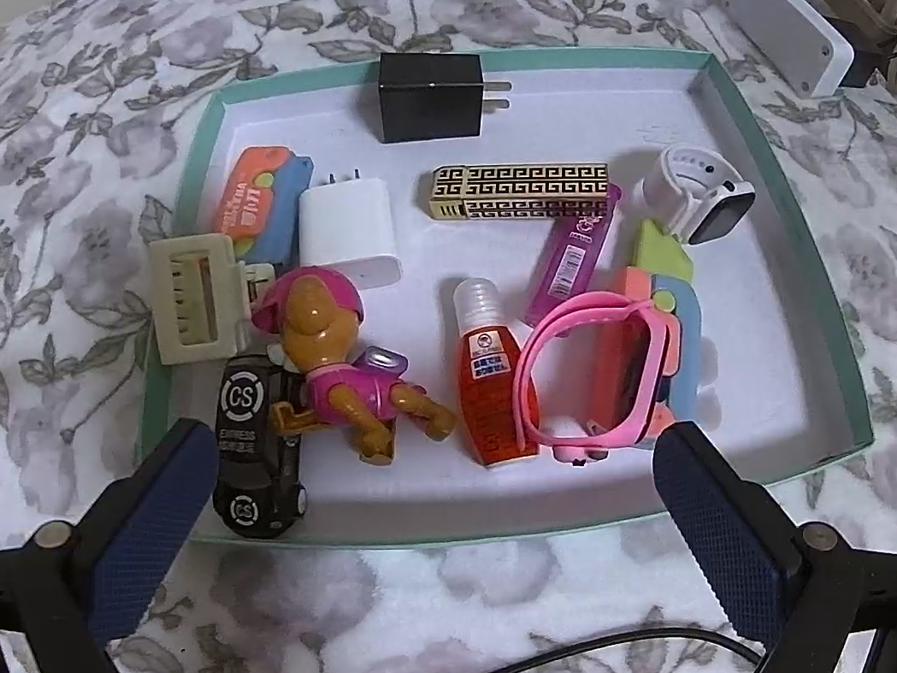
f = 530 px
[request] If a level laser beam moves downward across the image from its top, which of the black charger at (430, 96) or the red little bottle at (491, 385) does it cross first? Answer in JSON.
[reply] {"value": "the black charger"}
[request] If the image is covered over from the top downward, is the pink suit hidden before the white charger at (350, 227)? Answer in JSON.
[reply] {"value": "no"}
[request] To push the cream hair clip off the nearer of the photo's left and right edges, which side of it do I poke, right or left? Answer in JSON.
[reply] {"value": "right"}
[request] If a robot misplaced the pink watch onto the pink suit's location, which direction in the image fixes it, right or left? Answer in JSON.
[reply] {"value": "right"}
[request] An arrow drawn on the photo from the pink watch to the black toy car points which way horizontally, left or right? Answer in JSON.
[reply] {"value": "left"}
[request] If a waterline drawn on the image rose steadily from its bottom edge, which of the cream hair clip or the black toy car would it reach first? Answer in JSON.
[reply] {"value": "the black toy car"}
